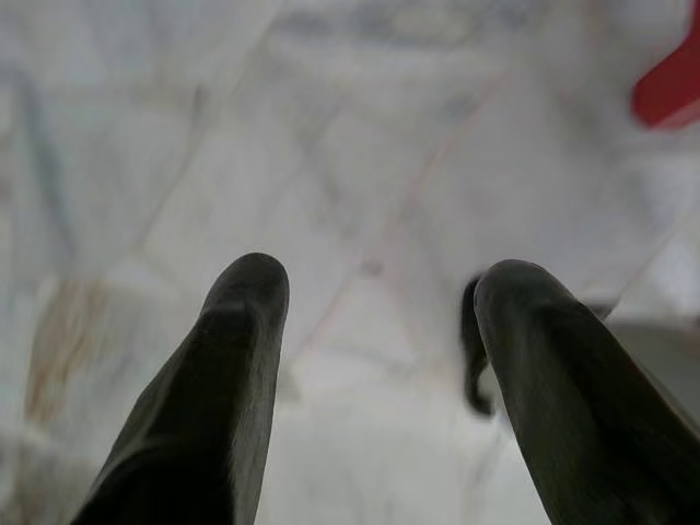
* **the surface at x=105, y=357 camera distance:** 74.8 centimetres.
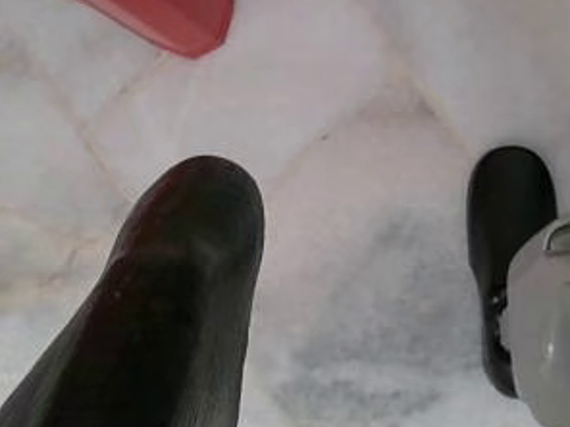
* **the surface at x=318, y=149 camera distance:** 65.4 centimetres.
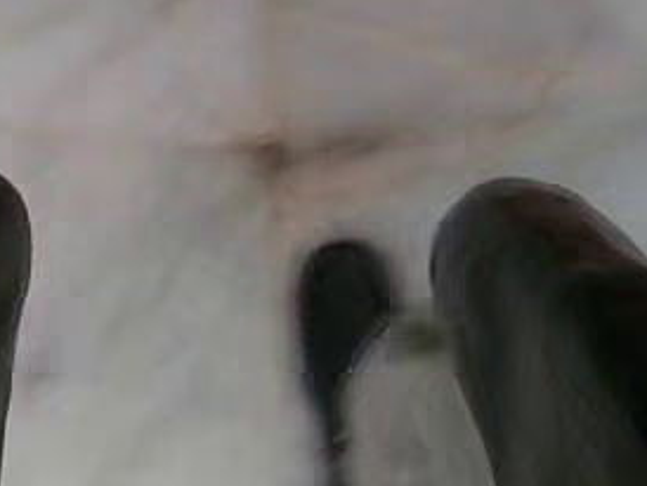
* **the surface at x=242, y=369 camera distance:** 64.9 centimetres.
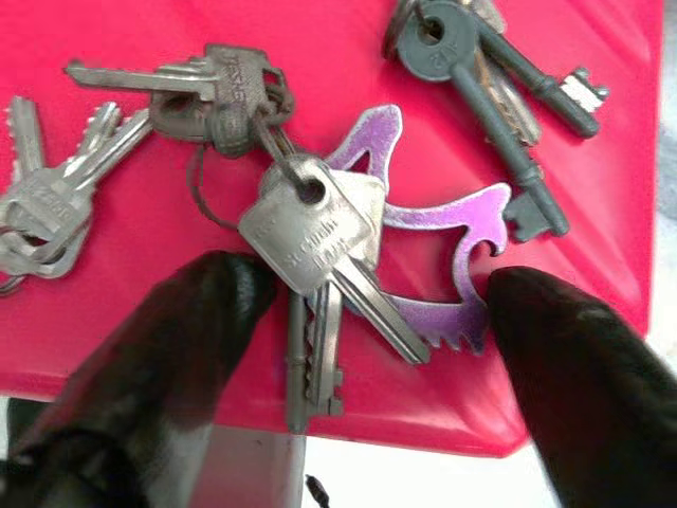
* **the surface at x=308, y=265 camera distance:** 8.8 centimetres.
